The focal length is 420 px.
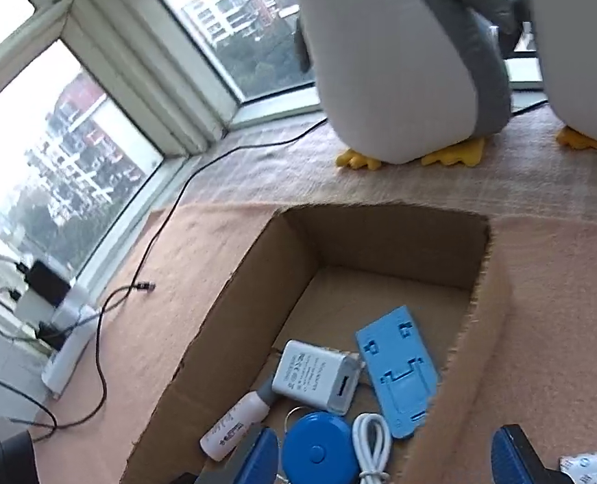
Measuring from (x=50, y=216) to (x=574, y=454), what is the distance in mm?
707

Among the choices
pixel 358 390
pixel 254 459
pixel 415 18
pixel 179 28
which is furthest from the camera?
pixel 179 28

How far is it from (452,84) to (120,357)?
1.420 feet

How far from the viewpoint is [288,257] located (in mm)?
318

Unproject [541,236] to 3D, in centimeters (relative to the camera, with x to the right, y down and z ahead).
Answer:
(15.8, -0.9, 24.7)

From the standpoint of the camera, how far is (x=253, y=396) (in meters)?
0.268

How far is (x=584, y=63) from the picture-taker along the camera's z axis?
227mm

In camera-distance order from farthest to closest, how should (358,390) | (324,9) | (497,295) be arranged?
(324,9) > (358,390) > (497,295)

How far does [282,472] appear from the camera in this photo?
0.235 meters

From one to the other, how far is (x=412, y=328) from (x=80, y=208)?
59.0cm

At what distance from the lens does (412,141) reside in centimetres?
35.0

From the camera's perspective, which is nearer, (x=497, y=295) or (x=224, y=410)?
(x=497, y=295)

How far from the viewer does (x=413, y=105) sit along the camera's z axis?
1.065 ft

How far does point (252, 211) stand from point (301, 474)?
307mm

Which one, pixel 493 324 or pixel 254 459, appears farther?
pixel 493 324

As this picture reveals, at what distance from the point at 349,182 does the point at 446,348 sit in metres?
0.219

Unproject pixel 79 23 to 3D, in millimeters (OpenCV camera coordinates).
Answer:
(-357, -355, 540)

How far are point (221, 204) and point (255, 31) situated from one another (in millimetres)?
259

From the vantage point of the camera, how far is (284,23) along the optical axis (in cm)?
52.2

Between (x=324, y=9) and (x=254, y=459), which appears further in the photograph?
(x=324, y=9)

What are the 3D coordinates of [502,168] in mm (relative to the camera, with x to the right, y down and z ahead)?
(161, -65, 312)

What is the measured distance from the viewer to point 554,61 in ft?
0.809

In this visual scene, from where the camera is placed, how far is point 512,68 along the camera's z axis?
0.374m
